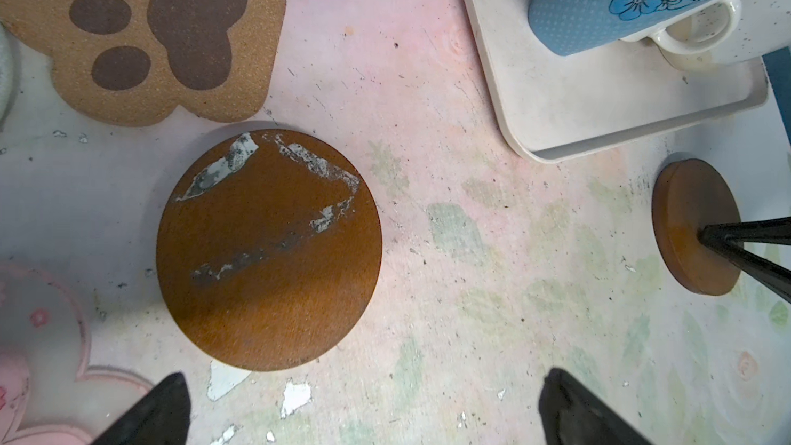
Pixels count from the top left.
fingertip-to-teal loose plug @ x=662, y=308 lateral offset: no teal loose plug in view
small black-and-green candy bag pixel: no small black-and-green candy bag in view
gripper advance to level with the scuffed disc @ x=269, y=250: 82 millimeters
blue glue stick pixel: can't see any blue glue stick
